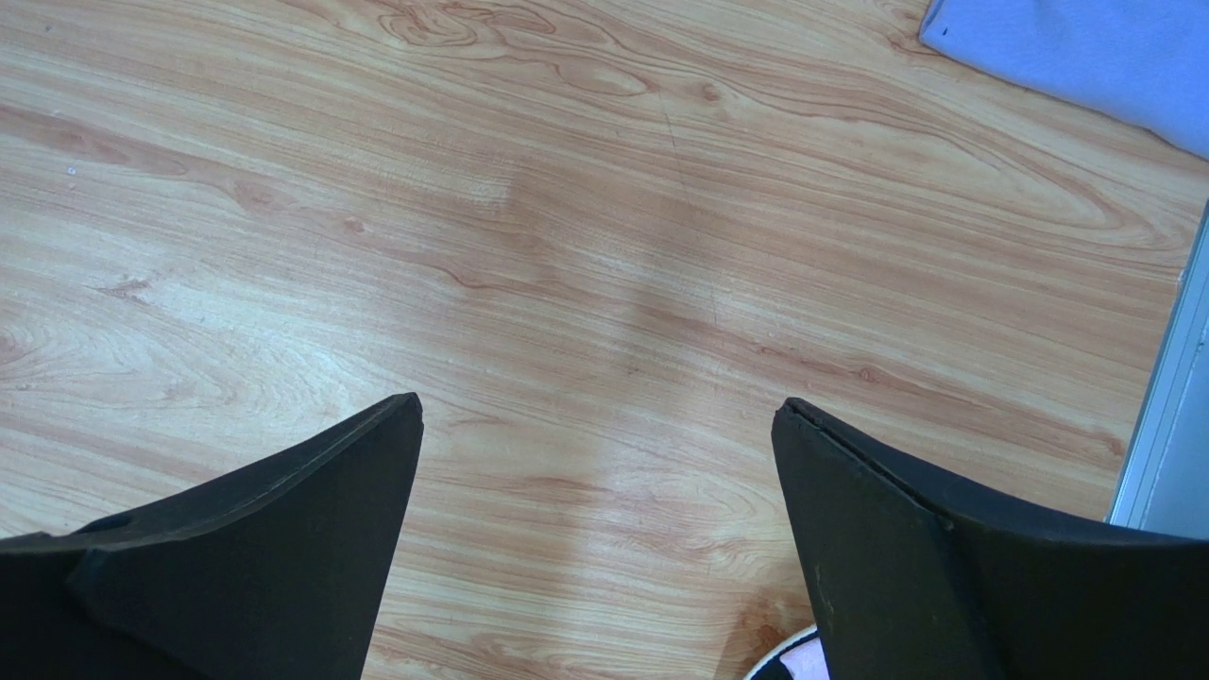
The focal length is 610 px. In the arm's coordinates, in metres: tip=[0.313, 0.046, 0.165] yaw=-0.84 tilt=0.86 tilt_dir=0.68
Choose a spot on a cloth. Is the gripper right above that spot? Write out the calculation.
Cloth: at (1110, 53)
Going straight down, the gripper lands at: (578, 366)
Gap right in the image ≈ 0.248 m
Gap up in the image ≈ 0.147 m
Image right, in the arm's axes = (cos(yaw), sin(yaw)) = (cos(-0.84), sin(-0.84)) = (0.667, -0.745)
Image up, in the arm's axes = (-sin(yaw), cos(yaw)) = (0.745, 0.667)
Move = gap right × image right + gap up × image up = 0.248 × (0.667, -0.745) + 0.147 × (0.745, 0.667) = (0.275, -0.087) m
Goal = tip + move = (0.313, 0.046) + (0.275, -0.087) = (0.588, -0.041) m
Length of the move = √(0.275² + (-0.087)²) = 0.288 m
Lined up (within 0.02 m)? 0.288 ≥ 0.02, so no
